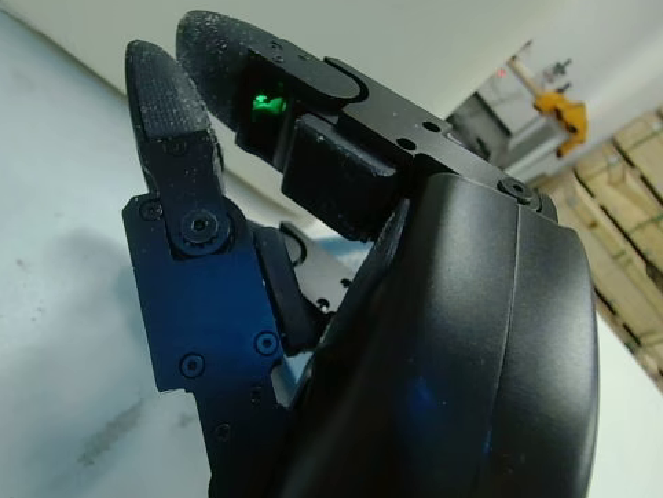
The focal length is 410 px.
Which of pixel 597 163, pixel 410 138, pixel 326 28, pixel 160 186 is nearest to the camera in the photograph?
pixel 160 186

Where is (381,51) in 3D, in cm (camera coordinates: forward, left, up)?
(17.6, -2.0, 8.1)

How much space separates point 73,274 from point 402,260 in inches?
4.47

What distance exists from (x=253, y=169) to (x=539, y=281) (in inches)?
6.46

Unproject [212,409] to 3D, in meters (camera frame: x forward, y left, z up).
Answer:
(0.070, 0.021, -0.028)

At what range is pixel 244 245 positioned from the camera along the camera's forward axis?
7.6 centimetres

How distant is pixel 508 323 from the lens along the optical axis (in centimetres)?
6.2

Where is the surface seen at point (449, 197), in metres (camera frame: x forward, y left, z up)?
(0.075, -0.021, 0.009)

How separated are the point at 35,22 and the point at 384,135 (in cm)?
16.9

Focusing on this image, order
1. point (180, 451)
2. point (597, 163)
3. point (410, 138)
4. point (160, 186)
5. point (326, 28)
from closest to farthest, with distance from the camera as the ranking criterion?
point (160, 186) < point (410, 138) < point (180, 451) < point (326, 28) < point (597, 163)

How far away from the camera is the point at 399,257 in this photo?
67 mm

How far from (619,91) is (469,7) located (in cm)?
402.7

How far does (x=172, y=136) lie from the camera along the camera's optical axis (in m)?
0.075

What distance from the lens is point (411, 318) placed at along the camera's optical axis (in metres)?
0.058

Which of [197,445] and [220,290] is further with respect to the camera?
[197,445]

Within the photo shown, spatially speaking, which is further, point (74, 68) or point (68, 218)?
point (74, 68)

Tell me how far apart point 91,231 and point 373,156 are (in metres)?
0.107

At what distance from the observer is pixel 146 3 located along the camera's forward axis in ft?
0.544

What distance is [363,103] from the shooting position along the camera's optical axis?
0.099 m

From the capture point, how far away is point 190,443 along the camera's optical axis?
12.4 centimetres

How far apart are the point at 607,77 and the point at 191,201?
13.822ft

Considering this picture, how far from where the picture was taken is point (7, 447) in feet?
0.304

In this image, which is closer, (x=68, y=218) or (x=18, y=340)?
(x=18, y=340)
